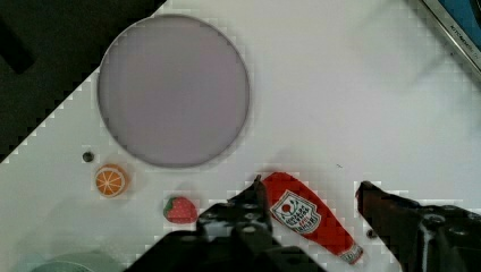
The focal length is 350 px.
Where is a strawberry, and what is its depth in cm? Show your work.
Location: (179, 209)
Endpoints: (163, 209), (196, 209)
Size in the image = 196 − 163 = 33 px
True size ≈ 5.4 cm
Distance from the camera = focal length × true size / size in the image = 350 × 5.4 / 33 = 57.3 cm
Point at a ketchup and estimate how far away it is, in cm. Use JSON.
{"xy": [309, 221], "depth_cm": 56.5}
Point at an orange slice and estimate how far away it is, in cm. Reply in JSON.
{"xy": [110, 180], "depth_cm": 57.0}
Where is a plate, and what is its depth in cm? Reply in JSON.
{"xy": [173, 90], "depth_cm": 53.8}
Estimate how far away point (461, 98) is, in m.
0.608
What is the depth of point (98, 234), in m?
0.575
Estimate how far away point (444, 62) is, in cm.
60.7
